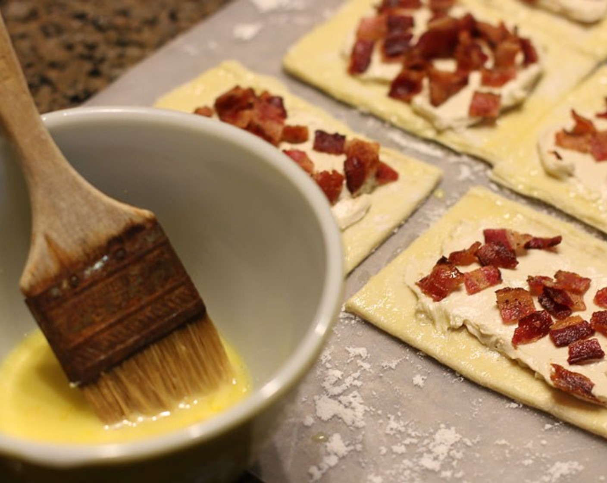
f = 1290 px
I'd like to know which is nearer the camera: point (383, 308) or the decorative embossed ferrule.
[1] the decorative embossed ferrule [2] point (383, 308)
[1] the decorative embossed ferrule
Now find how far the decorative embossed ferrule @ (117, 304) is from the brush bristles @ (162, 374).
0.9 inches
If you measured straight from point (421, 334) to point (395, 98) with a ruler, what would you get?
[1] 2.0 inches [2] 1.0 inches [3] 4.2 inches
[3] 4.2 inches
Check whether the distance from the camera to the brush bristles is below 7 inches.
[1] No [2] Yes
[1] No
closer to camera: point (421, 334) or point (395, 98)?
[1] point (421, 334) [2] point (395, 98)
[1] point (421, 334)
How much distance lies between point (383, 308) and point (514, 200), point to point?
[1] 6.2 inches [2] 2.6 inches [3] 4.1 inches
[2] 2.6 inches
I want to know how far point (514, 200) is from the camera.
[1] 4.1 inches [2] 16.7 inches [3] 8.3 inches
[2] 16.7 inches
